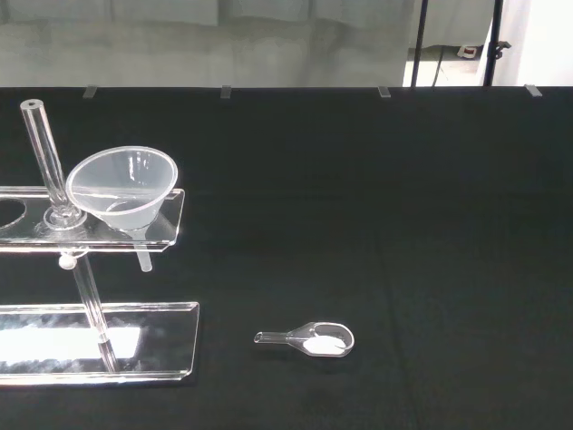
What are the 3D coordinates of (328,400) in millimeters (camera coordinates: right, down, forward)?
(41, 183, 547)

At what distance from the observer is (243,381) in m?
0.56

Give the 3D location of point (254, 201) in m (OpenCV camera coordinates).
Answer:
(-0.046, -0.019, 0.787)

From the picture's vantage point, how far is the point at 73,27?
1110mm

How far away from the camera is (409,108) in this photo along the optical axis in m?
1.00

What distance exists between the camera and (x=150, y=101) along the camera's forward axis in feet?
3.29

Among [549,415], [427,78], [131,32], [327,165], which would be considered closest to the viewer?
[549,415]

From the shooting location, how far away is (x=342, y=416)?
1.754 feet

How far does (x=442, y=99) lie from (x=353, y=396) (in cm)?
65.9

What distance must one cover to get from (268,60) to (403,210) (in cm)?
54.2

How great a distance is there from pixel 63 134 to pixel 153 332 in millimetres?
459

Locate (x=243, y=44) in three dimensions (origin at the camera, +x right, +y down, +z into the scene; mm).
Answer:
(-88, -350, 1144)

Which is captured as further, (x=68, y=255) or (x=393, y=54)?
(x=393, y=54)

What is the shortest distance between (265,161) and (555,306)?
451 mm

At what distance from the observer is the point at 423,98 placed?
1031 mm

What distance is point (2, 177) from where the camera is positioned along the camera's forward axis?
823mm

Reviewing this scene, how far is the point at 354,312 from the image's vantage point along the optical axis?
2.080 feet

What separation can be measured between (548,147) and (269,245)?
20.05 inches

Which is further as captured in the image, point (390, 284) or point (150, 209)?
point (390, 284)

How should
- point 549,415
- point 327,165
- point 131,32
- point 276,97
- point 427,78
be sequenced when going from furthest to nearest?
point 427,78
point 131,32
point 276,97
point 327,165
point 549,415

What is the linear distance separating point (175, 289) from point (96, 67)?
0.69 meters

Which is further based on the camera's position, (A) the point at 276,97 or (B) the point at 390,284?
(A) the point at 276,97

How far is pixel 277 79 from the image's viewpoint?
1195 millimetres
